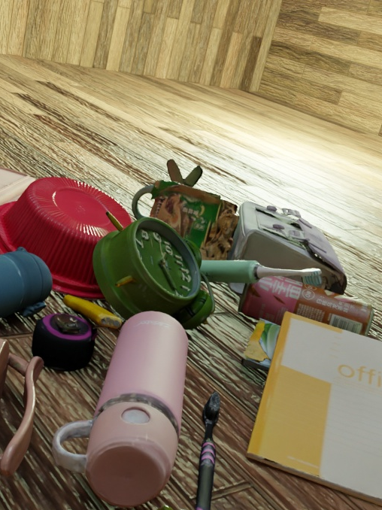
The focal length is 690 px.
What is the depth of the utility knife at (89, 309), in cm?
67.3
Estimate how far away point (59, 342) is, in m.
0.609
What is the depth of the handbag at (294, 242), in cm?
92.5
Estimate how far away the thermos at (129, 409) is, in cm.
54.2
